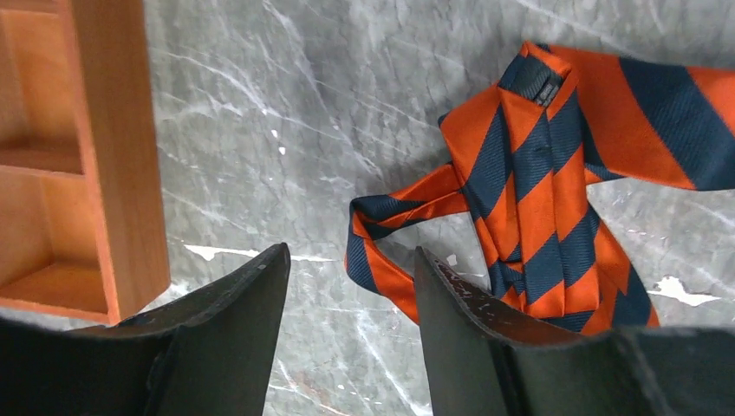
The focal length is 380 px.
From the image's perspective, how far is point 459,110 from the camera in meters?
0.186

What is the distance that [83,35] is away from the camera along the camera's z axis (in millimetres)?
173

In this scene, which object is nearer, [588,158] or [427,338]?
[427,338]

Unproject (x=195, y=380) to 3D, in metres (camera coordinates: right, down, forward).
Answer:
(-0.031, 0.031, 0.068)

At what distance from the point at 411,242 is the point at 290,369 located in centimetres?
13.5

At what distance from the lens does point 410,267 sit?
0.235m

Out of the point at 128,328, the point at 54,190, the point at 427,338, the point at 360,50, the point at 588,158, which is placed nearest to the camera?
the point at 128,328

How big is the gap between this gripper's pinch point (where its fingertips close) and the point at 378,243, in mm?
85

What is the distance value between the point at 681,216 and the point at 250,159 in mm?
247

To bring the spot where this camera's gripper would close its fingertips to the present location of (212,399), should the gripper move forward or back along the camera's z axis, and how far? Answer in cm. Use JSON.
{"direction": "back", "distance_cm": 7.4}

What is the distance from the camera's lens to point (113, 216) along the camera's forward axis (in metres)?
0.203

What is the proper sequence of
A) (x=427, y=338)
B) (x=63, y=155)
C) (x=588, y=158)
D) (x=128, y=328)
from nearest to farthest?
(x=128, y=328) < (x=427, y=338) < (x=588, y=158) < (x=63, y=155)

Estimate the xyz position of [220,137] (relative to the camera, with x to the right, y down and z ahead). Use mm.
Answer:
(-88, -44, 225)

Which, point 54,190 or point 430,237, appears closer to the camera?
point 430,237

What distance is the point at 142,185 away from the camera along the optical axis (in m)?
0.225

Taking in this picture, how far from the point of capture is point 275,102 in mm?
215

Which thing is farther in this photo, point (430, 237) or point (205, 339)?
point (430, 237)

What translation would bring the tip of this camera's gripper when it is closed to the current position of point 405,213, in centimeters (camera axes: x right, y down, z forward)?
(2.8, -1.6, 5.9)

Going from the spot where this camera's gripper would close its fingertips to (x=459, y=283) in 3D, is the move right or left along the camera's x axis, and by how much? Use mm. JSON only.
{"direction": "right", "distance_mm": 32}

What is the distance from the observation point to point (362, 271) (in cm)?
20.6

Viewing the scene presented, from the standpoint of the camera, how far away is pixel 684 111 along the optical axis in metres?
0.144

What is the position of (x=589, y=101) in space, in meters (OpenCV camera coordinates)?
(0.102, -0.049, 0.169)

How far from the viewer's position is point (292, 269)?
0.247 meters

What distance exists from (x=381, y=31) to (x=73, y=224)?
241 millimetres

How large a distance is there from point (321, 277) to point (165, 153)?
4.96 inches

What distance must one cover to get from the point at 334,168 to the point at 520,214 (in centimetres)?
10.6

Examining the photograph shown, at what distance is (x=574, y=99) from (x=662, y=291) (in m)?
0.136
